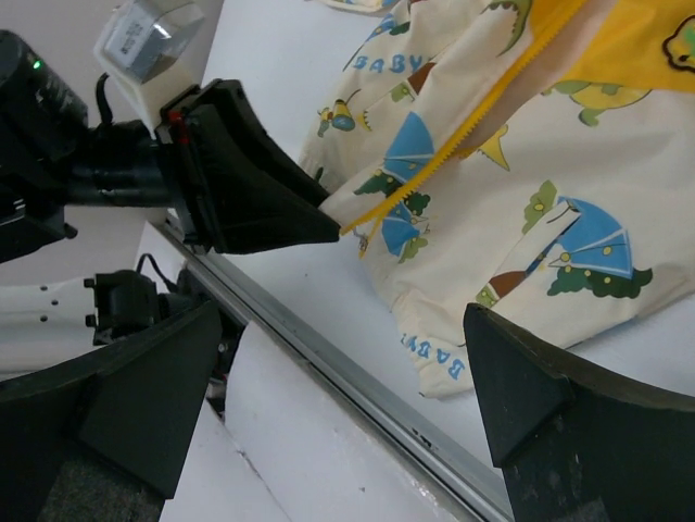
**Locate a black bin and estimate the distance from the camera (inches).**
I'd need a view that shows the black bin, and this one doesn't.

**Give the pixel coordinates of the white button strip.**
I don't see the white button strip anywhere in the frame.

